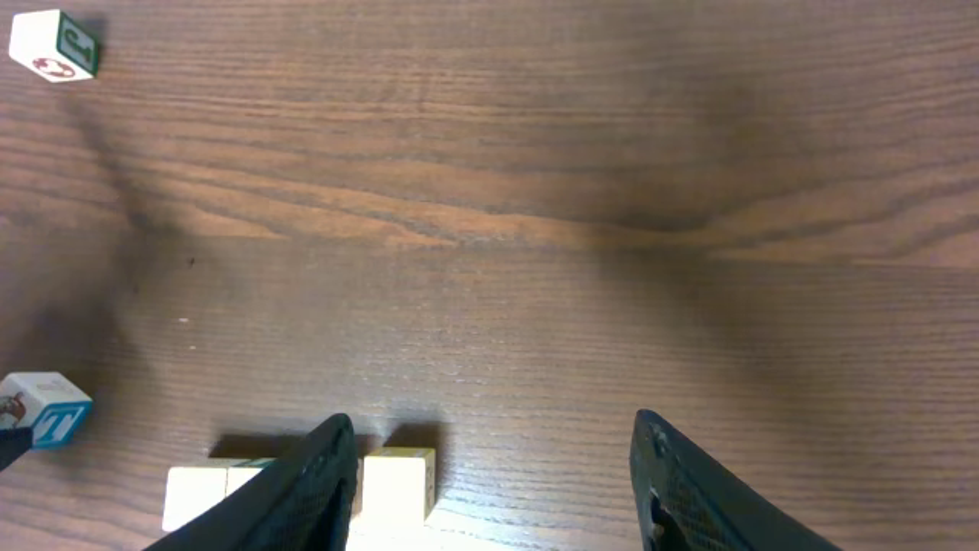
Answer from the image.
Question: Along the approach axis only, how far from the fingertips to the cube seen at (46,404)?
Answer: 5.3 inches

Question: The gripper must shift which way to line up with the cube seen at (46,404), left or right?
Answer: Left

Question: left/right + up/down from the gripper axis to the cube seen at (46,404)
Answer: 9.1 inches left, then 3.9 inches down

